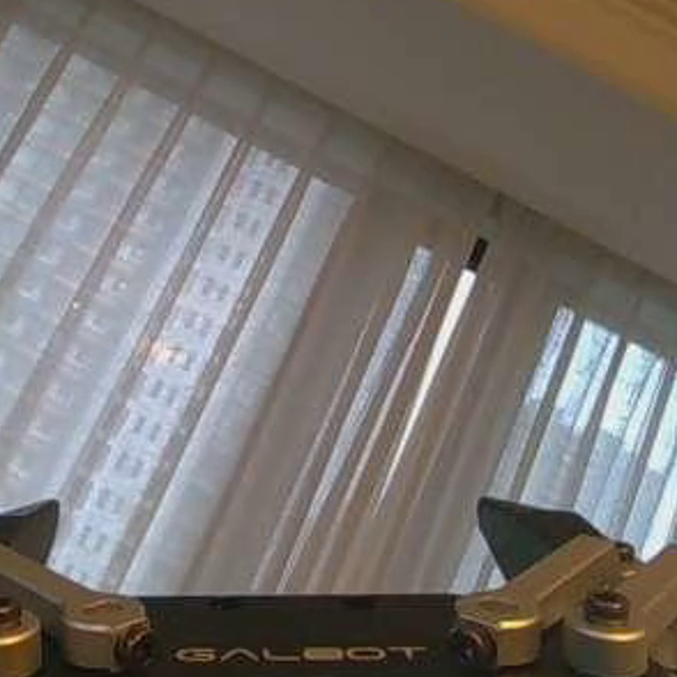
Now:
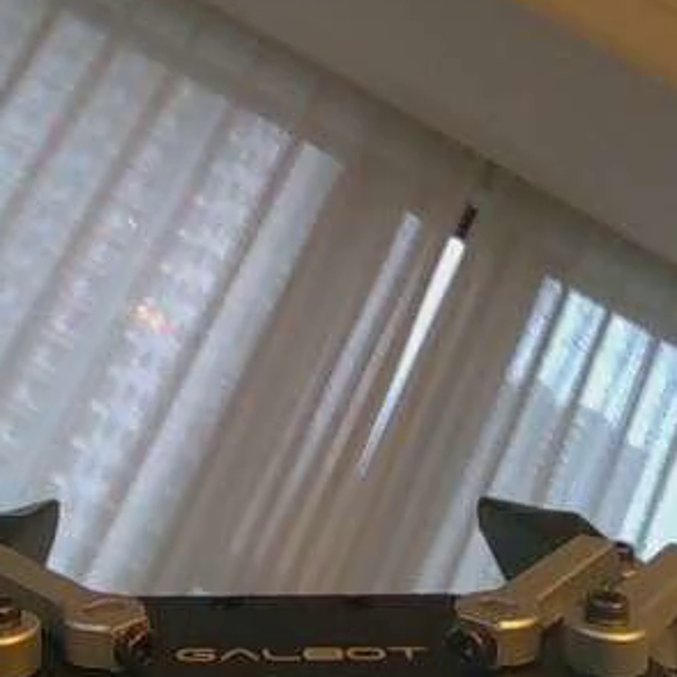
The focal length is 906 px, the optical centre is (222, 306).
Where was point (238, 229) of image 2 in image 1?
[251, 263]
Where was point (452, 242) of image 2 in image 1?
[465, 274]
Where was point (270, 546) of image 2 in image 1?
[292, 579]
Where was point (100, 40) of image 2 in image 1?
[111, 81]
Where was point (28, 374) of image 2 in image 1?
[42, 408]
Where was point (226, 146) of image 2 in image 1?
[240, 181]
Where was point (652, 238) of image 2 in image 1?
[665, 266]
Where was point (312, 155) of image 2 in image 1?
[322, 190]
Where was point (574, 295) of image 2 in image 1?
[587, 324]
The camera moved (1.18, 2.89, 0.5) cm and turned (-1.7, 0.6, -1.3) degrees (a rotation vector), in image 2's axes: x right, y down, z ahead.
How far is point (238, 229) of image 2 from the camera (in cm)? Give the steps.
Match in image 1: (251, 263)
Lens distortion: small
Without the rotation = (251, 263) rotated by (1.7, -0.6, 1.3) degrees = (243, 237)
Shift in y = 237 - 229 = 8 px, too small to triangulate
Depth ≈ 247.5 cm
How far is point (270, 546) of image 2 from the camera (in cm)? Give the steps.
Match in image 1: (292, 579)
Lens distortion: small
Without the rotation = (292, 579) rotated by (1.7, -0.6, 1.3) degrees = (276, 551)
Shift in x = 276 - 270 = 6 px, too small to triangulate
Depth ≈ 236.6 cm
